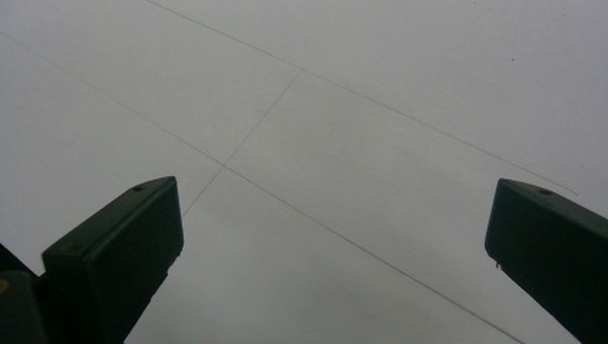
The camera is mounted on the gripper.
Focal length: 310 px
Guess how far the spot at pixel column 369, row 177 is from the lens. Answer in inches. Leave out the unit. 7.5
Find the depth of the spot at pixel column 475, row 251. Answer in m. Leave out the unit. 0.170
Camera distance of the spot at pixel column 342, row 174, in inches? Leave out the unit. 7.6
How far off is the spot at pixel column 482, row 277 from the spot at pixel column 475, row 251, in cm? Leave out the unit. 1.4
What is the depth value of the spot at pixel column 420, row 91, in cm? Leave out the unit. 21.6
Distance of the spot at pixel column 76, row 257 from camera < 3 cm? no
